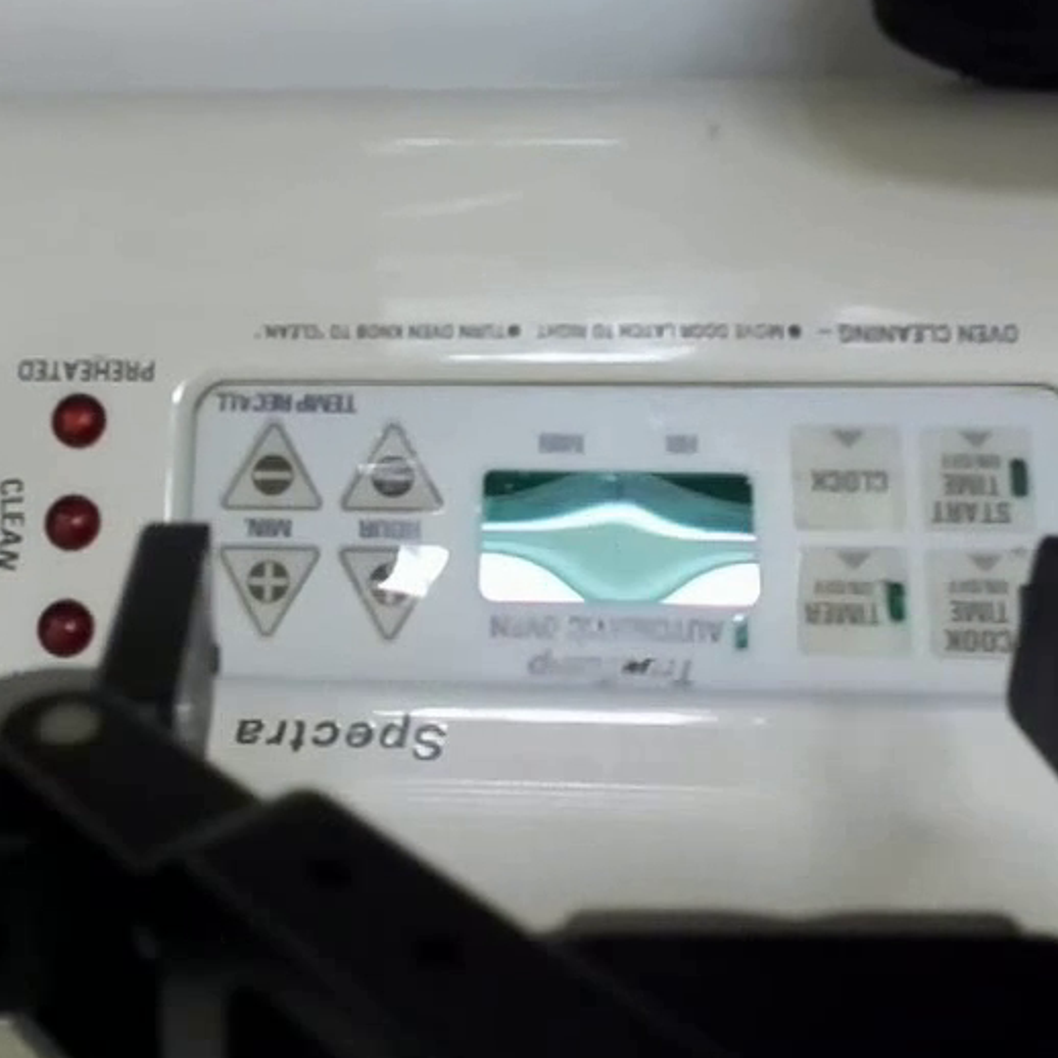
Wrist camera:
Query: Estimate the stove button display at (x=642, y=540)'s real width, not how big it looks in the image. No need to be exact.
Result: 2 cm
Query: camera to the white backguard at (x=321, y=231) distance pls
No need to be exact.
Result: 26 cm
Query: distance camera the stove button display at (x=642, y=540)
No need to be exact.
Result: 25 cm
